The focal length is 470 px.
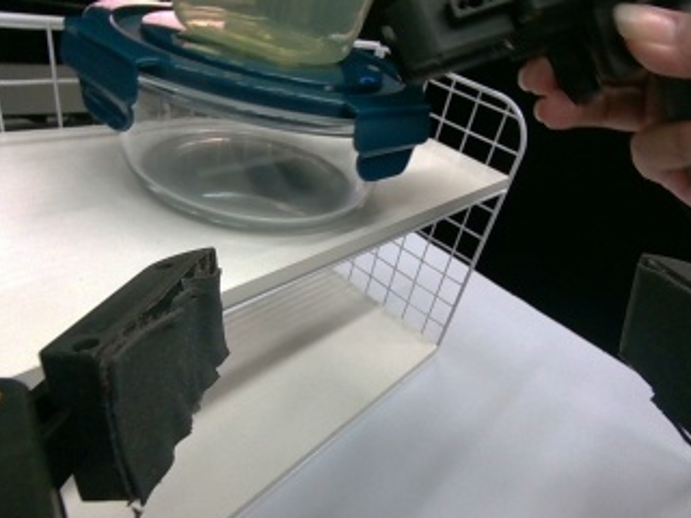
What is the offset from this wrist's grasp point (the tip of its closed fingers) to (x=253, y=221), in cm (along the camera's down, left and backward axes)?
(-2.4, 5.7, -9.4)

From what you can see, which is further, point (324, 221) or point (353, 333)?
point (353, 333)

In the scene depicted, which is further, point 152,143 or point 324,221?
point 324,221

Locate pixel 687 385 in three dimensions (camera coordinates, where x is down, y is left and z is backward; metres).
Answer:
(0.022, -0.060, -0.077)

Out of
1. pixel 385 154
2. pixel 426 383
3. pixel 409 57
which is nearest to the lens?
pixel 409 57

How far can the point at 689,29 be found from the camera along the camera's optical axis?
0.15 metres

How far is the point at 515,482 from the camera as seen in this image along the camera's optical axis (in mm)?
367

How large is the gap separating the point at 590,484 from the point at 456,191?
278 mm

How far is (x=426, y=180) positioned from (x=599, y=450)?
305 mm

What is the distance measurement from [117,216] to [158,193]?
0.02 m

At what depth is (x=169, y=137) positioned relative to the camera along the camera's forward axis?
0.19 m

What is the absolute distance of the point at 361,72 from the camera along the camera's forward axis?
7.92 inches

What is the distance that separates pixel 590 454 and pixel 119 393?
17.77 inches

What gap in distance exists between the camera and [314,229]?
22.4 cm

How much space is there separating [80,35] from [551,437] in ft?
1.45

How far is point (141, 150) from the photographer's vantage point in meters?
0.19

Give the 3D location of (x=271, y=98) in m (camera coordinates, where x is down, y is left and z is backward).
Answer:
(-0.058, 0.026, -0.171)

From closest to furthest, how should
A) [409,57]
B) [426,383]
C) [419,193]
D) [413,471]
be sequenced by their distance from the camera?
[409,57]
[419,193]
[413,471]
[426,383]

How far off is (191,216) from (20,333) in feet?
0.27

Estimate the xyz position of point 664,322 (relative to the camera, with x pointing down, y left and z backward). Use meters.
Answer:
(0.012, -0.059, -0.082)

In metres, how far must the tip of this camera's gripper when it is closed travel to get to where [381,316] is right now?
0.37

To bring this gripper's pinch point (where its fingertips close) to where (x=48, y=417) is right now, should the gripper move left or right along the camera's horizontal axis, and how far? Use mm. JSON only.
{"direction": "left", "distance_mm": 57}

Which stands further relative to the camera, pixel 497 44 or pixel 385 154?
pixel 385 154

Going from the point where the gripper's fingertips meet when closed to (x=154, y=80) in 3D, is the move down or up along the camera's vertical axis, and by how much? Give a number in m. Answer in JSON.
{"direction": "up", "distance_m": 0.069}

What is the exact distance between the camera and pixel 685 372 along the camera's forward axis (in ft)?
0.25

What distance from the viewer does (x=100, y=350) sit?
0.06 metres

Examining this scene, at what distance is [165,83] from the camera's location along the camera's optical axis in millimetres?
168
